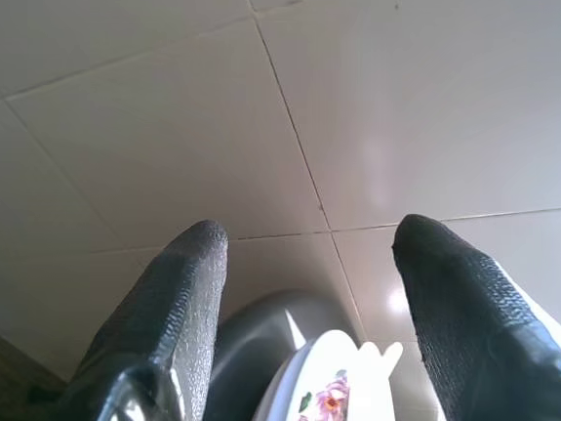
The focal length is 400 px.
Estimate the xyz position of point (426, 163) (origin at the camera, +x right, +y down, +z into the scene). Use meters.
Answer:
(0.115, -0.037, 0.309)

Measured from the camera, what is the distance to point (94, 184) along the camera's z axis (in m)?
0.401

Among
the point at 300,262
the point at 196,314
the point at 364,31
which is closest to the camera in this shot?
the point at 196,314

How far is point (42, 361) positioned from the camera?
34.42 inches

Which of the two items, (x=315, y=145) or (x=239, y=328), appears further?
(x=315, y=145)

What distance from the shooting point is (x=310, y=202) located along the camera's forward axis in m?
0.367

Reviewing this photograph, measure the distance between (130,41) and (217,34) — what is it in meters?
0.067

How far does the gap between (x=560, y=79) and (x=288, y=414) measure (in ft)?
0.834

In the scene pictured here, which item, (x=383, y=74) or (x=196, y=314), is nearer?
(x=196, y=314)

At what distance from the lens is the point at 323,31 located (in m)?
0.252

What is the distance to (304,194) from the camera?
1.185 feet

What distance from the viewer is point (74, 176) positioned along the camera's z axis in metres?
0.397

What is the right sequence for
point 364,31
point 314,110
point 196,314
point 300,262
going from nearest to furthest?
1. point 196,314
2. point 364,31
3. point 314,110
4. point 300,262

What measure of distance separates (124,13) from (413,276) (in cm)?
27.1

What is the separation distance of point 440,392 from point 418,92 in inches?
9.21

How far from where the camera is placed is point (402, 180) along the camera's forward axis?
12.83 inches

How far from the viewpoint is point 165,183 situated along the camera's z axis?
0.382 metres

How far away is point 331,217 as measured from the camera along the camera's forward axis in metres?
0.374

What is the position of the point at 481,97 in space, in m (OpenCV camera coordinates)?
(0.134, -0.076, 0.262)

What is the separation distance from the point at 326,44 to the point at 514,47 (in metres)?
0.114

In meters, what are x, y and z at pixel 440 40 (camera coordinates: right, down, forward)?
(0.099, -0.105, 0.242)

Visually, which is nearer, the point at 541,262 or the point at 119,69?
the point at 119,69

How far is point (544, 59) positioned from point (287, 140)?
17.9 centimetres
